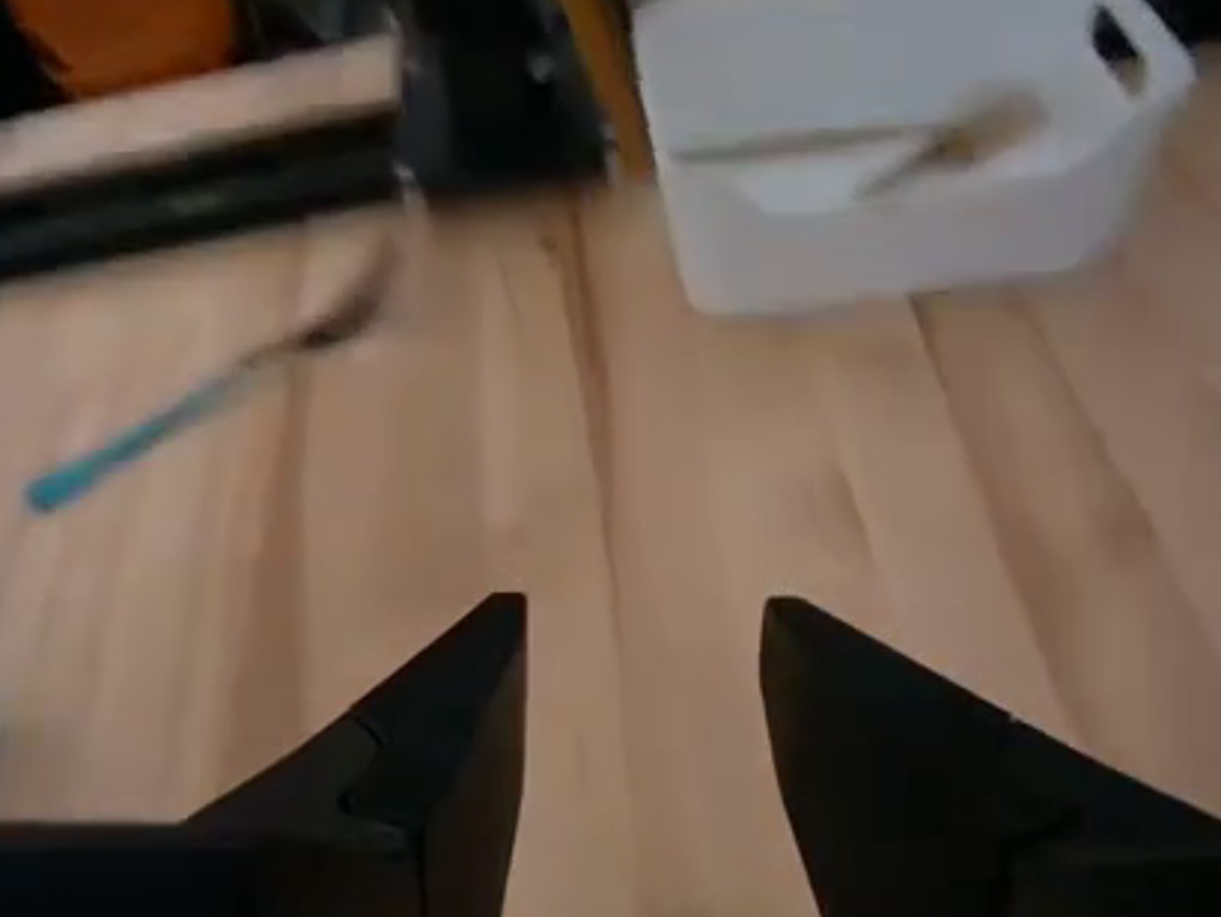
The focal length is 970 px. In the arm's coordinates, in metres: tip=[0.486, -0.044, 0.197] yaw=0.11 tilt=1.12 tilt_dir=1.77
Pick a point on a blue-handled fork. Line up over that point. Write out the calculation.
Blue-handled fork: pixel (177, 418)
Spot straight below the gripper: below the image
Offset right in the image: about -0.231 m
Offset up in the image: about 0.266 m
Image right, in the arm's axes = (cos(yaw), sin(yaw)) = (cos(0.11), sin(0.11)) = (0.994, 0.110)
Image up, in the arm's axes = (-sin(yaw), cos(yaw)) = (-0.110, 0.994)
Move = offset right * image right + offset up * image up = -0.231 * (0.994, 0.110) + 0.266 * (-0.110, 0.994) = (-0.259, 0.239) m
Target = tip + move = (0.486, -0.044) + (-0.259, 0.239) = (0.227, 0.195) m
Length of the move = sqrt((-0.259)^2 + 0.239^2) = 0.352 m
Lined up before moving (within 0.02 m)? 0.352 >= 0.02, so no
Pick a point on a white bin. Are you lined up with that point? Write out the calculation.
White bin: pixel (897, 117)
Spot straight below the gripper: below the image
Offset right in the image: about 0.115 m
Offset up in the image: about 0.366 m
Image right, in the arm's axes = (cos(yaw), sin(yaw)) = (cos(0.11), sin(0.11)) = (0.994, 0.110)
Image up, in the arm's axes = (-sin(yaw), cos(yaw)) = (-0.110, 0.994)
Move = offset right * image right + offset up * image up = 0.115 * (0.994, 0.110) + 0.366 * (-0.110, 0.994) = (0.074, 0.376) m
Target = tip + move = (0.486, -0.044) + (0.074, 0.376) = (0.560, 0.332) m
Length of the move = sqrt(0.074^2 + 0.376^2) = 0.383 m
Lined up (within 0.02 m)? 0.383 >= 0.02, so no
